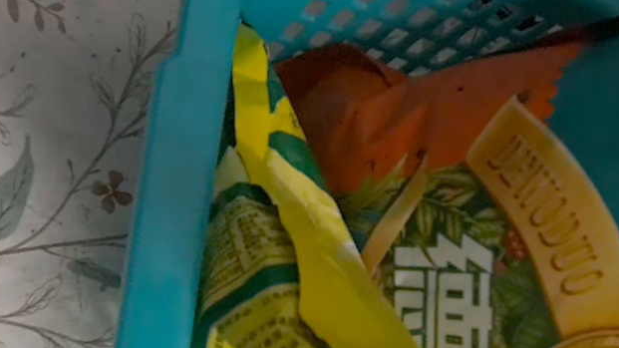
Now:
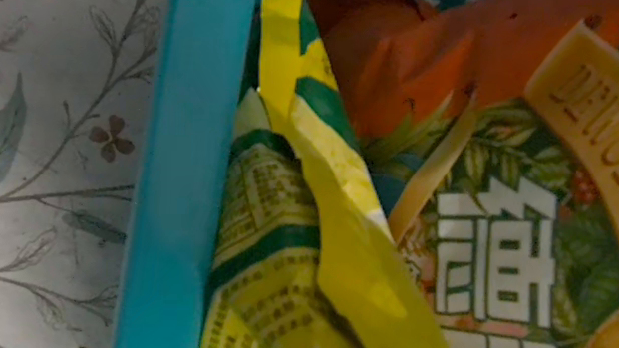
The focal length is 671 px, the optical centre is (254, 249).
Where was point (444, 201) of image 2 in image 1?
[399, 254]
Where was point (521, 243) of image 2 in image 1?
[464, 293]
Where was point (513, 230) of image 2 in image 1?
[457, 281]
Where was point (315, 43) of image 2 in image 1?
[282, 101]
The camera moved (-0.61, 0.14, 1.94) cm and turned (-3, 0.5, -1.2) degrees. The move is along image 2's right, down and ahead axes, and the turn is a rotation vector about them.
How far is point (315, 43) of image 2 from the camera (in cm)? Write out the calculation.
In image 1: (282, 101)
Lens distortion: small, but non-square pixels can throw off triangulation
Depth by eye ≈ 15.2 cm
